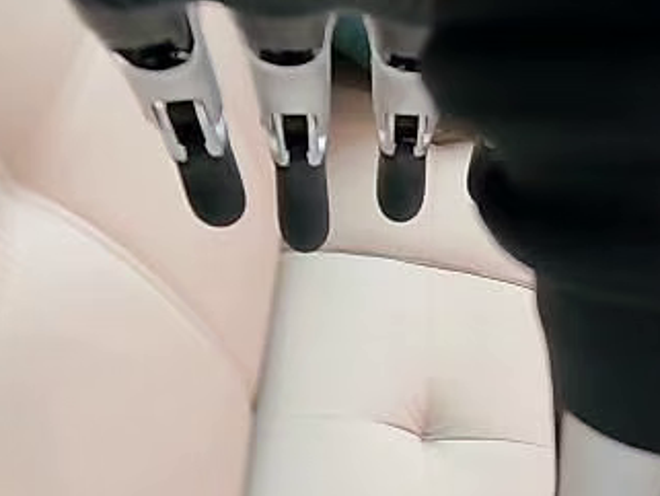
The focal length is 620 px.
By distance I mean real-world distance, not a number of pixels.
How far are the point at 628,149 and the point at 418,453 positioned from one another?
57.0 cm

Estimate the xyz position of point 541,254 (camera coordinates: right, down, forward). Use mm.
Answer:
(22, 0, 62)

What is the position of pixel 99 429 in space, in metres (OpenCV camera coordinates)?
(-0.148, 0.117, 0.406)

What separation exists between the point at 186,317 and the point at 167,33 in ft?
1.371

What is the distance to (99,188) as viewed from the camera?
1.520ft

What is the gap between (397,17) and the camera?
0.070 metres

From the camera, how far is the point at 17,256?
0.387 metres

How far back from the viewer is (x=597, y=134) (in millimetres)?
54

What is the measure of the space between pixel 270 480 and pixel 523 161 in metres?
0.542

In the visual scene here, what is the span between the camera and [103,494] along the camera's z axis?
1.289 ft

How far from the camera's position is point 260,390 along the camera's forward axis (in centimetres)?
61.3

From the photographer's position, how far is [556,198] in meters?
0.060

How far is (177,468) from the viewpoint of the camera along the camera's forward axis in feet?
1.536

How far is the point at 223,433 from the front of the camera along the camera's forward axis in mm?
537

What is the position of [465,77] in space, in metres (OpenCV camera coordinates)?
(0.013, -0.016, 0.061)

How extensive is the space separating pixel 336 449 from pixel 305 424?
0.128ft

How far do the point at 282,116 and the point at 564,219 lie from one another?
0.126 m
